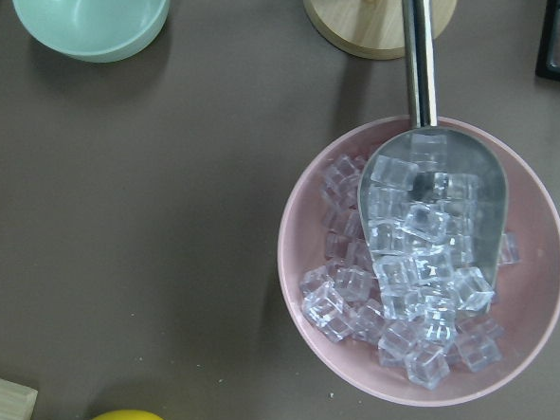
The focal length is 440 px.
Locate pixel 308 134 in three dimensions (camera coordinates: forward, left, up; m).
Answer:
(0.410, -0.027, 0.071)

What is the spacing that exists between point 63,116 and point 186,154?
0.122 metres

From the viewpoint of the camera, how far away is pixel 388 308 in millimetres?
315

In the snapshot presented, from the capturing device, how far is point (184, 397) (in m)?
0.388

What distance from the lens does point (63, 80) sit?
41.7cm

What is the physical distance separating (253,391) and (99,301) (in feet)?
0.525

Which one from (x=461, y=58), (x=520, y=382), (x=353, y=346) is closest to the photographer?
(x=353, y=346)

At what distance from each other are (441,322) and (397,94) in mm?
216

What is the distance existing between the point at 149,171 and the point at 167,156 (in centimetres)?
2.1

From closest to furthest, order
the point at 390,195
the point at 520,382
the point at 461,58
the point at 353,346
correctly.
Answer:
the point at 390,195, the point at 353,346, the point at 520,382, the point at 461,58

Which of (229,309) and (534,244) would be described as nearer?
(534,244)

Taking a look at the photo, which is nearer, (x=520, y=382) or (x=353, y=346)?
(x=353, y=346)

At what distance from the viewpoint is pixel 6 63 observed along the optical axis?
1.375 feet

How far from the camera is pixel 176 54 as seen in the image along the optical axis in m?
0.419

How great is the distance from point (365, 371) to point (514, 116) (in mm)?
275

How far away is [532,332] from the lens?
0.308 m

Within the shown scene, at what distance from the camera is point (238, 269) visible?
1.307 ft

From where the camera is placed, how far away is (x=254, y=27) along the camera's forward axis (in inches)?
16.56

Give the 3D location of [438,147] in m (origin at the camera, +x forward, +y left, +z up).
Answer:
(0.308, -0.111, 0.044)

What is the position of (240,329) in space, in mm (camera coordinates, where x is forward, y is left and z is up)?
(393, 36, -107)

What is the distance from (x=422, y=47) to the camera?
0.287 metres

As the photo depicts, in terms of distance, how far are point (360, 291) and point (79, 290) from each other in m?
0.251

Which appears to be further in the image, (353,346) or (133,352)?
(133,352)
